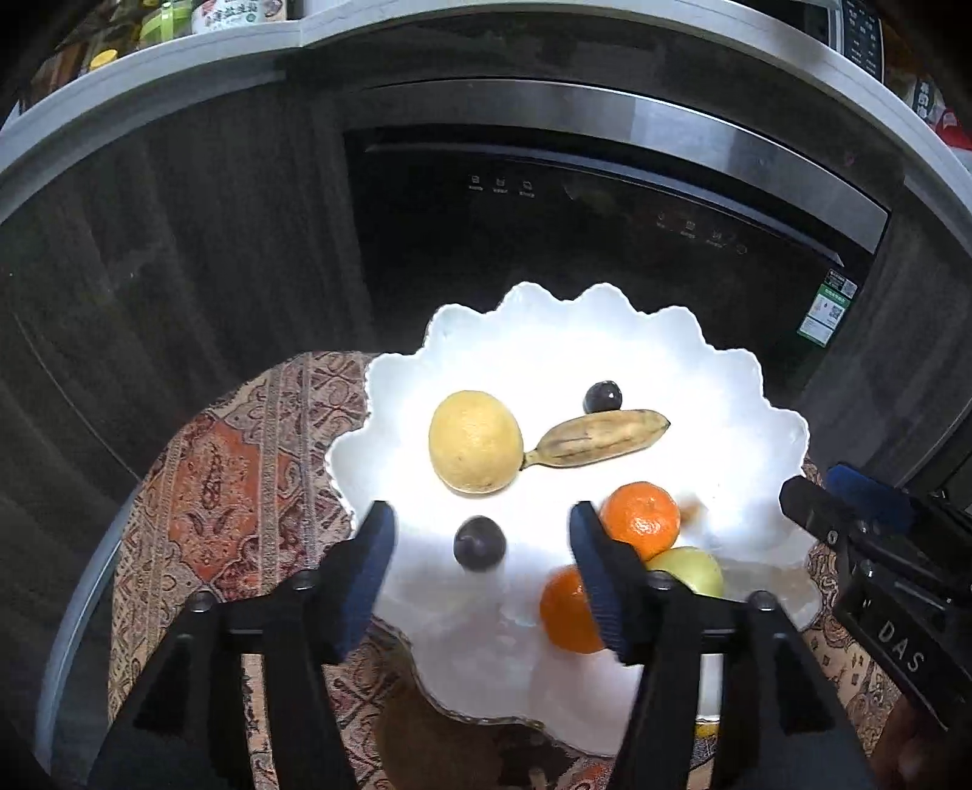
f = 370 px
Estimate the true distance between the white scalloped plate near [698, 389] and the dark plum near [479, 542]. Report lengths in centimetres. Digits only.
19.3

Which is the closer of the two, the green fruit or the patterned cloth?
green fruit

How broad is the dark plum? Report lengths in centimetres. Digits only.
2.8

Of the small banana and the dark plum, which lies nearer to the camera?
dark plum

